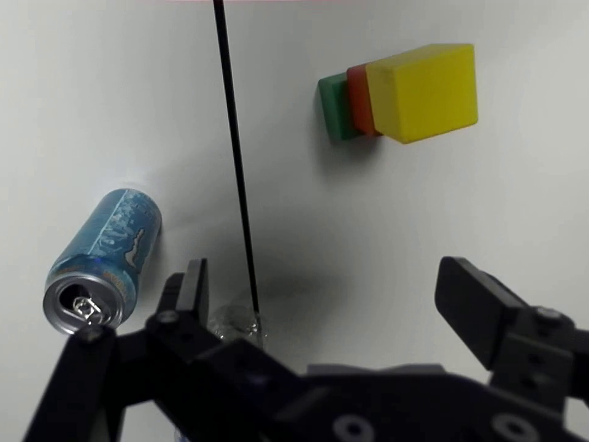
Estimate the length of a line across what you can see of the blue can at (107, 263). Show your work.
Physical size: about 5.7 cm
Endpoints: (63, 250), (140, 274)
Size in pixels = sqrt((140 - 63)^2 + (274 - 250)^2) = 81 px
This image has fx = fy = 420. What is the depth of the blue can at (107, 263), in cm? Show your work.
Distance = focal length * physical size / size in pixels = 420 * 5.7 / 81 = 29.6 cm
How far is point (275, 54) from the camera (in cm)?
38.5
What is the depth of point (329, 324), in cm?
50.8
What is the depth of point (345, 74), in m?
0.365
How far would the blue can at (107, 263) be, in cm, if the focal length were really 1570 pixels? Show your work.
Distance = focal length * physical size / size in pixels = 1570 * 5.7 / 81 = 110.5 cm
